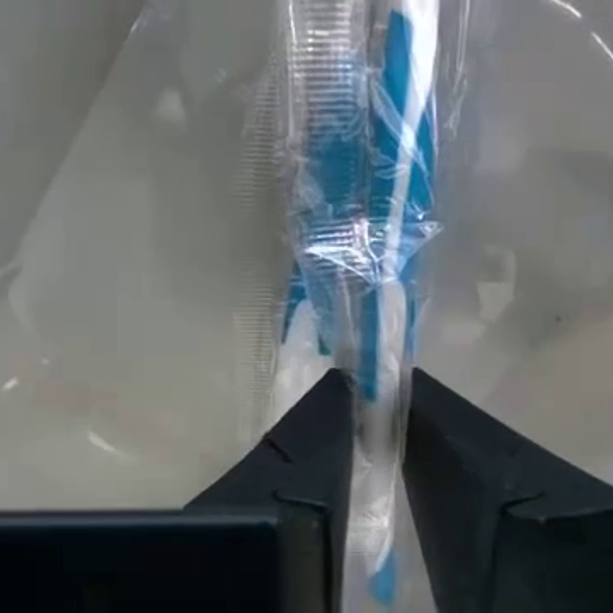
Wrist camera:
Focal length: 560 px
lateral and vertical fingertip move to the blue toothbrush at x=385, y=203 ... Left: 0.002 meters, then up: 0.039 meters.
